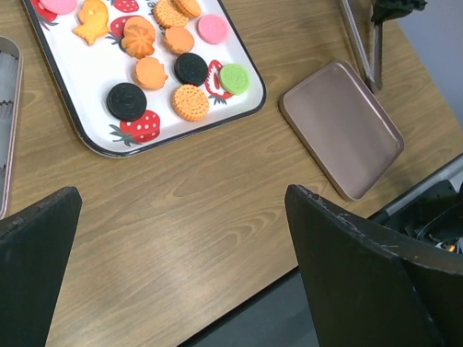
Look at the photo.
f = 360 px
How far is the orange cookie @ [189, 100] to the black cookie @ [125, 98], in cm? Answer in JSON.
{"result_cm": 8}
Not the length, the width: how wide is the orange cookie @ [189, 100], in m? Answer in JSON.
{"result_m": 0.05}
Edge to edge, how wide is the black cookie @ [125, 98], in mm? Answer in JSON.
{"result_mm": 45}
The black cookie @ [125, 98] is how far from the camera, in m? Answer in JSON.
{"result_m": 0.41}
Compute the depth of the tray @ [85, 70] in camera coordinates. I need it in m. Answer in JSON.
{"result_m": 0.42}
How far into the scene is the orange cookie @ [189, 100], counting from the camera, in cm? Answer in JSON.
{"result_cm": 45}
